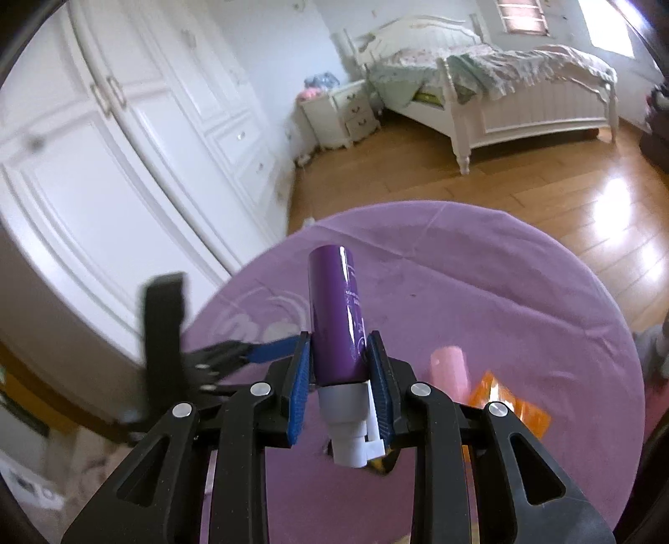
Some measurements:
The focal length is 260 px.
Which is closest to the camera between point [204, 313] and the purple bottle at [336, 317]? the purple bottle at [336, 317]
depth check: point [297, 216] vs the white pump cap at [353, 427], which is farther point [297, 216]
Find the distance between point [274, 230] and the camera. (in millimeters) 1335 mm
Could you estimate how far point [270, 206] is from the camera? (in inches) 54.8 in
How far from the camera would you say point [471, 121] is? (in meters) 1.097 m
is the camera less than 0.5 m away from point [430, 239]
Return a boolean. true
